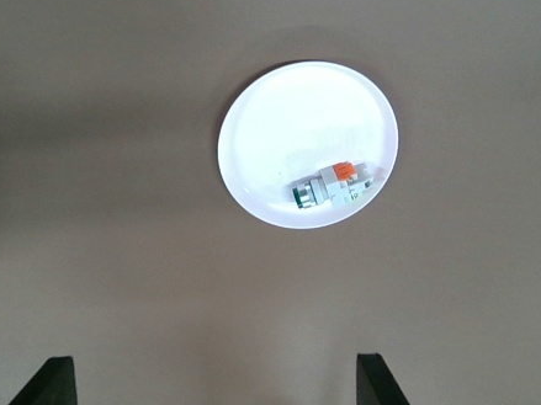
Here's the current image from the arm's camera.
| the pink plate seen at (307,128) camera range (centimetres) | 49.0 |
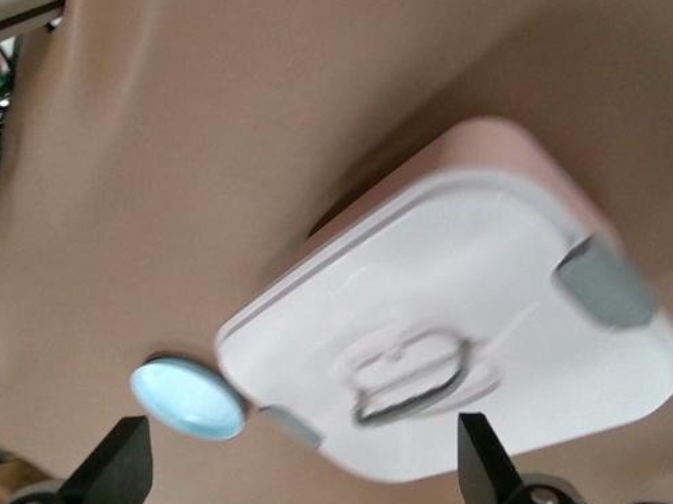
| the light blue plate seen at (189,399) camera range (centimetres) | 82.3 |
